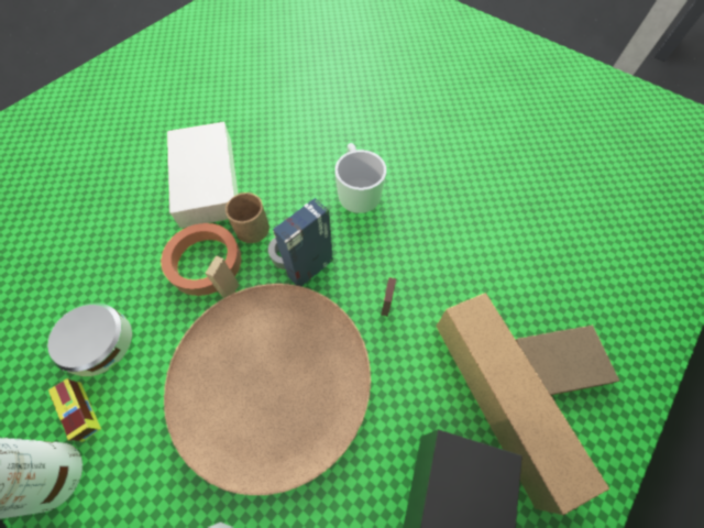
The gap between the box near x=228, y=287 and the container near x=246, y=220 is 64 millimeters.
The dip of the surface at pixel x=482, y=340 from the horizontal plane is 0 deg.
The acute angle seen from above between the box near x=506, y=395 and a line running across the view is 67 deg.
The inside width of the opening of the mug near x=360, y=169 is 67 millimeters.
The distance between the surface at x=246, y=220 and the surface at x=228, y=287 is 119 millimeters.
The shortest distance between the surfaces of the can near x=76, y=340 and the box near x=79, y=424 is 7 millimeters.
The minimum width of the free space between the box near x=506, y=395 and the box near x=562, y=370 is 10 millimeters.
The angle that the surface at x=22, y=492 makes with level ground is 90 deg.
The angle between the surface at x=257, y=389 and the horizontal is 0 deg.
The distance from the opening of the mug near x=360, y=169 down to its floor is 56 millimeters.
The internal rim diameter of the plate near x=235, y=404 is 236 millimeters.
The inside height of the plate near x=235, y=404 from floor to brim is 15 millimeters.
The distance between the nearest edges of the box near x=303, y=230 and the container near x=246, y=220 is 73 millimeters.
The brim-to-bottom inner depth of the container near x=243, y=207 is 47 millimeters.
